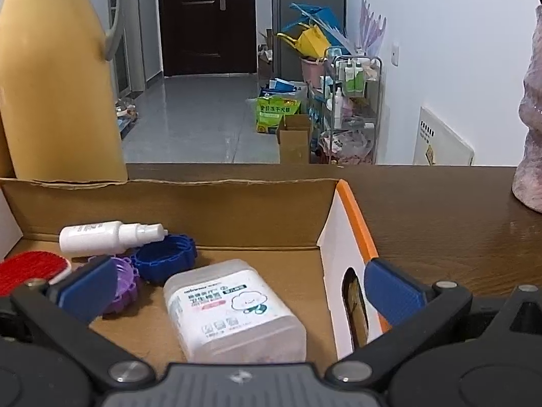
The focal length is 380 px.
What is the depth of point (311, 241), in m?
0.323
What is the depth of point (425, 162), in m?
1.220
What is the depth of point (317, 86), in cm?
234.4
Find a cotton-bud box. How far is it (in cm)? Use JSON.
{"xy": [234, 313], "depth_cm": 19.7}
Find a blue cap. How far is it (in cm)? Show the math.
Pixel: (165, 257)
Endpoints: (138, 272), (195, 244)
Apparent size = √((195 − 138)² + (272 − 244)²) = 64 px
Real size ≈ 5.1 cm
Distance from the camera = focal length × real size / apparent size = 380 × 5.1 / 64 = 30.3 cm
